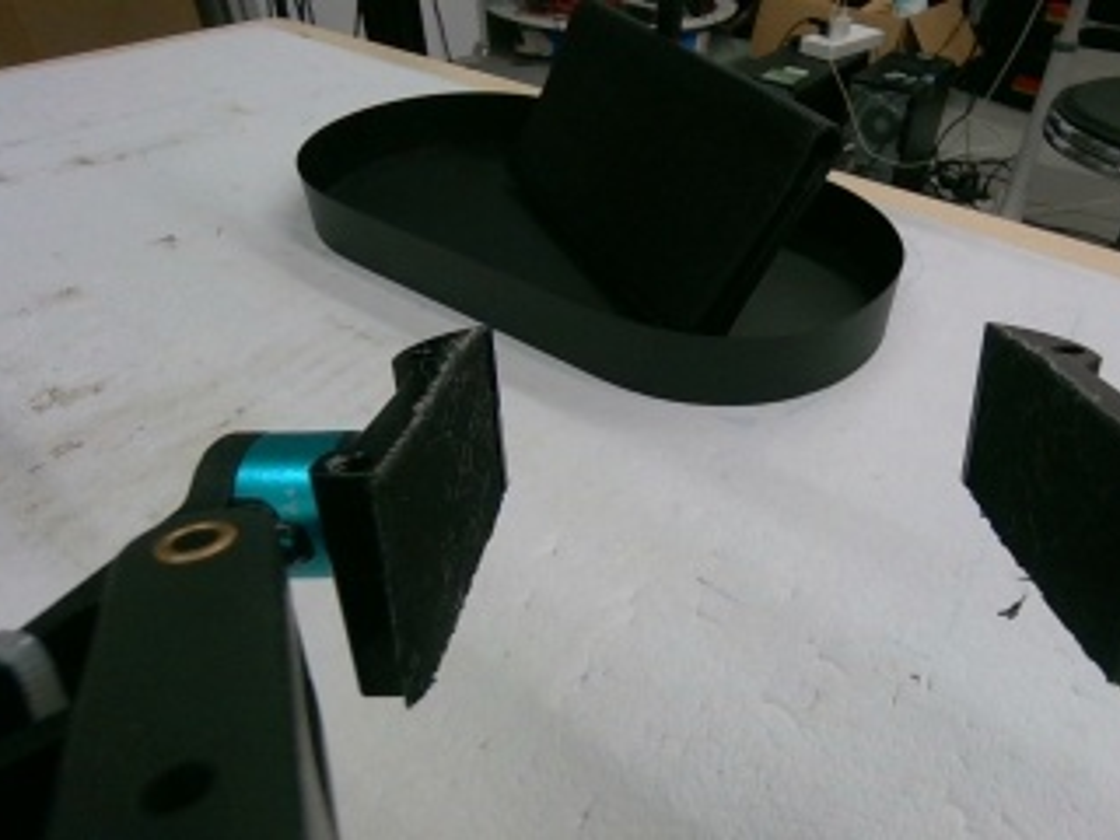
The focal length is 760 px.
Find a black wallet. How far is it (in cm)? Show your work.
Location: (673, 162)
Edge pixels: (602, 284), (716, 63)
Span in pixels = sqrt((716 - 602)^2 + (284 - 63)^2) = 249 px
Physical span: about 9.8 cm
Distance from the camera = focal length * physical span / span in pixels = 760 * 9.8 / 249 = 29.9 cm
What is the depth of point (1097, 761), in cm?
17.6
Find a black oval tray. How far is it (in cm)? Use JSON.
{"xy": [421, 211], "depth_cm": 37.8}
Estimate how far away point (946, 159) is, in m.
2.087
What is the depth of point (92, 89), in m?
0.499
